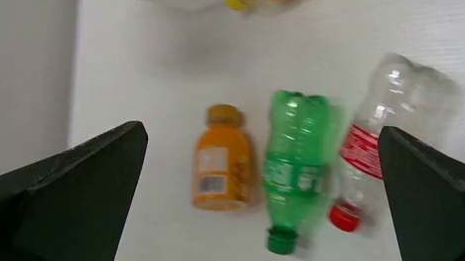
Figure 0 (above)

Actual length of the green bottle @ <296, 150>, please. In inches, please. around 6.2 in
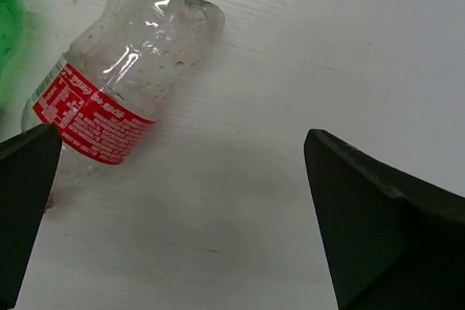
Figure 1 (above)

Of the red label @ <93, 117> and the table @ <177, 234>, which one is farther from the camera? the table
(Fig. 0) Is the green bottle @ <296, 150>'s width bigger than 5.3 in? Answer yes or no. no
